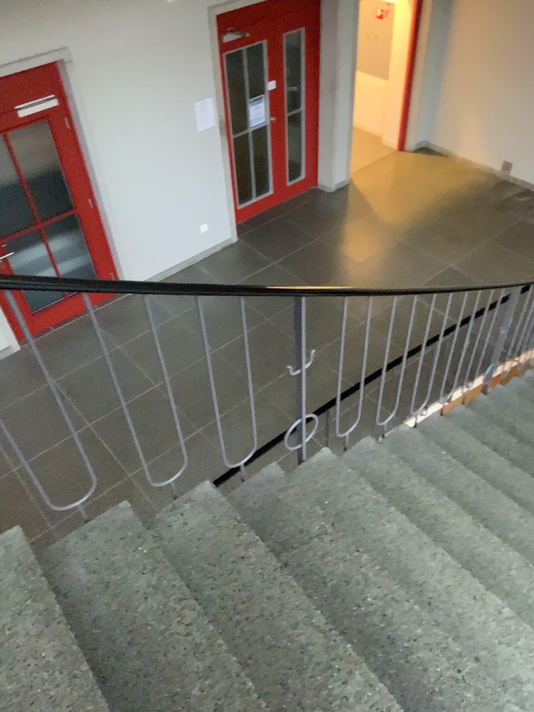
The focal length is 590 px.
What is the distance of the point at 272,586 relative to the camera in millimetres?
1789

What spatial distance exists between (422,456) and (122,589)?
5.65ft

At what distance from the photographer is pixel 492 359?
348cm

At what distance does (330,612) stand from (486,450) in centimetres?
154

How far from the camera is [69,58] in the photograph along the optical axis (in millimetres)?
4688

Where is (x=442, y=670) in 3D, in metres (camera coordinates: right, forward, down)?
(0.53, 1.77, 0.97)

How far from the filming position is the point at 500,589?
7.05ft

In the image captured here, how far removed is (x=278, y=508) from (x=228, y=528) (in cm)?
29

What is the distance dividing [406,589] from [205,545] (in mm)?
719

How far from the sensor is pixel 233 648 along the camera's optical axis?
168 centimetres

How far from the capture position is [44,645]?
55.0 inches

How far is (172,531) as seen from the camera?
1910 mm

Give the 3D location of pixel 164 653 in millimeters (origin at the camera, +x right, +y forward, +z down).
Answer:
(-264, 1523, 792)

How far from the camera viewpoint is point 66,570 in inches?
66.8

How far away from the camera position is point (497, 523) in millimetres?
2506

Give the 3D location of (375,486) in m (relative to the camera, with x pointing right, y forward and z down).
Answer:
(0.48, 2.54, 0.60)
